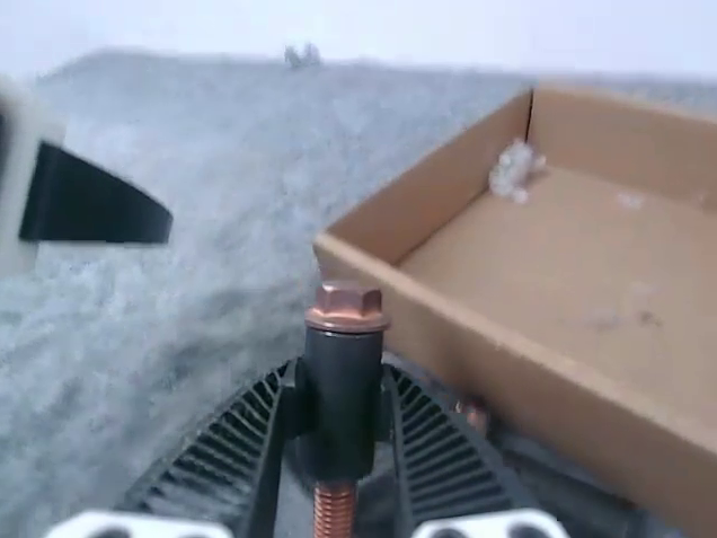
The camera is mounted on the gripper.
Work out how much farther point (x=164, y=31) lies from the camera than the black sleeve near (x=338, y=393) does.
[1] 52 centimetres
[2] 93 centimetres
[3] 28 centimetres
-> 1
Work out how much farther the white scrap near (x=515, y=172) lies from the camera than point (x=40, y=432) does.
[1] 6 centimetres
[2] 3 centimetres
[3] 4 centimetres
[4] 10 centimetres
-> 1
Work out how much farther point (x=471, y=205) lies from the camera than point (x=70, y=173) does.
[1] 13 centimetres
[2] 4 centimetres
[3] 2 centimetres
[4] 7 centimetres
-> 1
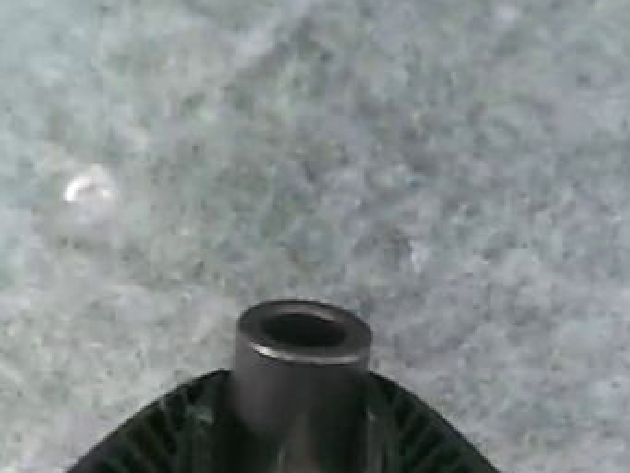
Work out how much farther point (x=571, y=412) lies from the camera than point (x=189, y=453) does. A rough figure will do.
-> 2 centimetres
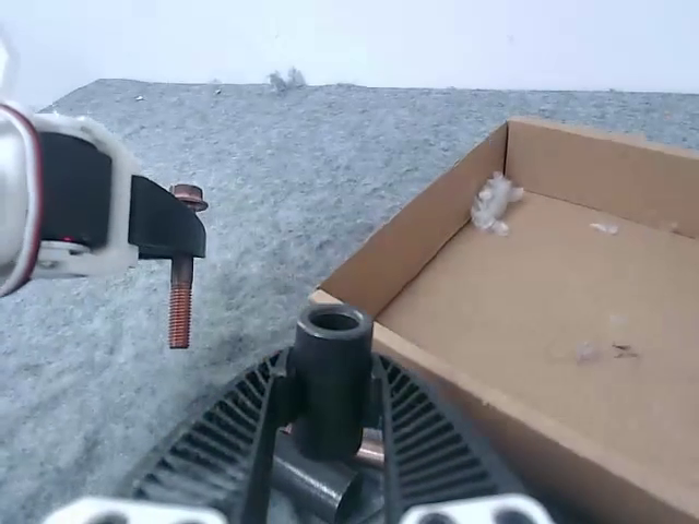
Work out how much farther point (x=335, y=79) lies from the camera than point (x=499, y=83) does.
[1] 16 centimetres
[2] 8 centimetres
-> 2
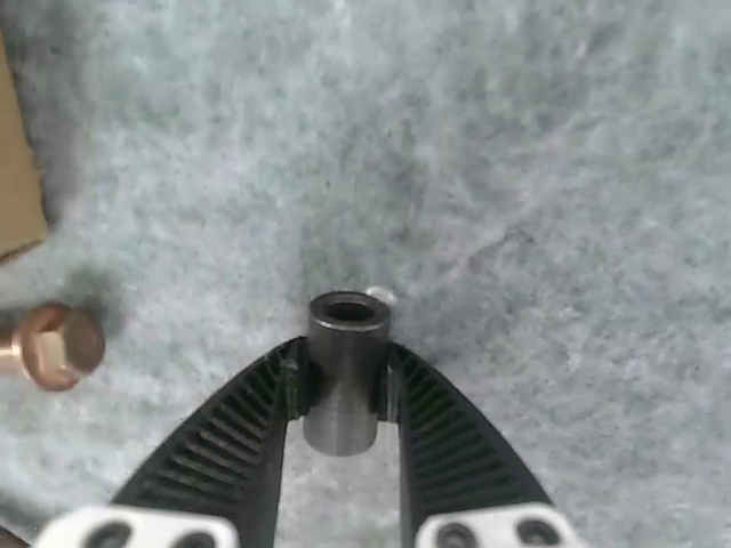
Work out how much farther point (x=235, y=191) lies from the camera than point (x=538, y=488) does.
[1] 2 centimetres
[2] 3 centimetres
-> 2
